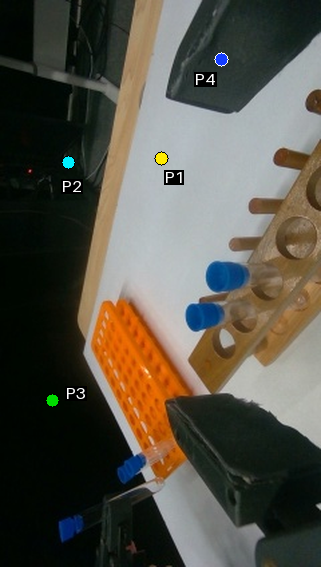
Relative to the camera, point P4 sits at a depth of 6.9 centimeters.
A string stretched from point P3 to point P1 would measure 104.4 centimeters.
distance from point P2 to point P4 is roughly 231.8 centimeters
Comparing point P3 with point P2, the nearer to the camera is point P3.
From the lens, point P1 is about 36.3 centimeters away.
